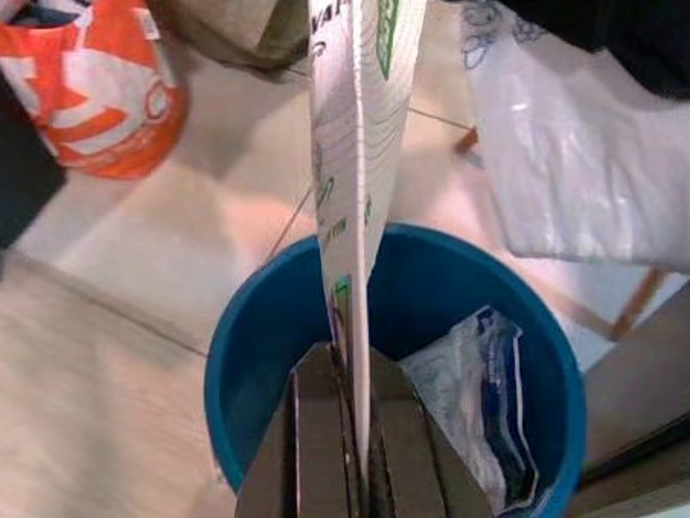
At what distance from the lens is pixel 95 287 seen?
850 millimetres

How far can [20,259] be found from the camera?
86.7cm

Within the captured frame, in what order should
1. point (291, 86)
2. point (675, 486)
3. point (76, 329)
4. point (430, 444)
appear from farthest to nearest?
1. point (291, 86)
2. point (76, 329)
3. point (675, 486)
4. point (430, 444)

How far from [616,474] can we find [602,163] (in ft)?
0.924

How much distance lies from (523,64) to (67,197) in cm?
67.6

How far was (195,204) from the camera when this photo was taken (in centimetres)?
92.5

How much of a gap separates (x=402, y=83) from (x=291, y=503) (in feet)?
0.234

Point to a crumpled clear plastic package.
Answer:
(482, 389)

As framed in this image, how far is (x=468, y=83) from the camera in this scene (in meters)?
0.664

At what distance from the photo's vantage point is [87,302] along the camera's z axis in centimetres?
83.9

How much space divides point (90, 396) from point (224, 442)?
1.297 ft

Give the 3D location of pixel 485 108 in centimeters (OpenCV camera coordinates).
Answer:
(14.4, -15.5, 66.3)

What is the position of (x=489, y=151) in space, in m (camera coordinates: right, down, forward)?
(0.152, -0.114, 0.677)

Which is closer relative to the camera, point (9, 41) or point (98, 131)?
point (9, 41)

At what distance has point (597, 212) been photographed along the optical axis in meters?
0.628

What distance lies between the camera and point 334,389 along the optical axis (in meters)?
0.083

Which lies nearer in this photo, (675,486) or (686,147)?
(675,486)

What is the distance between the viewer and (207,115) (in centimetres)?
101.8

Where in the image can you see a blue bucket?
[262, 358]
